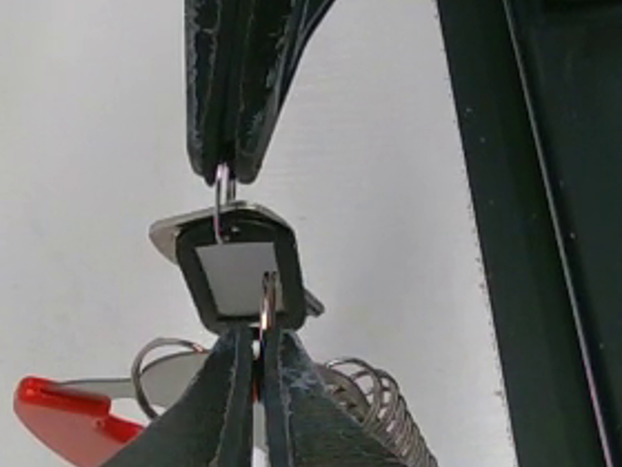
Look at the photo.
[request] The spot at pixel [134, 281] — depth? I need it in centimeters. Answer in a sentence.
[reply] In this image, the depth of the spot at pixel [134, 281] is roughly 35.8 cm.
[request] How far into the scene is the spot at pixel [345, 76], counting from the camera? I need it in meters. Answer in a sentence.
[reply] The camera sees the spot at pixel [345, 76] at a depth of 0.407 m.
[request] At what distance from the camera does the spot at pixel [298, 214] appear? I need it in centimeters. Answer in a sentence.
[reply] From the viewpoint of this photo, the spot at pixel [298, 214] is 37.2 cm away.
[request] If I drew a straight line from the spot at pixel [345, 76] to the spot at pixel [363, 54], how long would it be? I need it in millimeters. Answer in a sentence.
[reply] The vector from the spot at pixel [345, 76] to the spot at pixel [363, 54] has a length of 16 mm.
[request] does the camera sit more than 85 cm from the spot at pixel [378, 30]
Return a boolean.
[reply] false
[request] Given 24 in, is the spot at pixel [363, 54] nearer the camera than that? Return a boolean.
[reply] true
